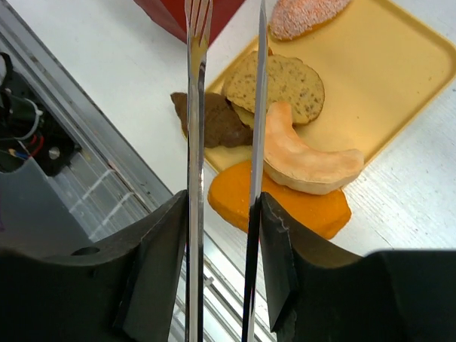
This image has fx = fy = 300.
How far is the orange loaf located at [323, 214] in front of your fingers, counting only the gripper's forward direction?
2.5in
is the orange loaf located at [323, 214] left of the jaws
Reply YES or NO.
NO
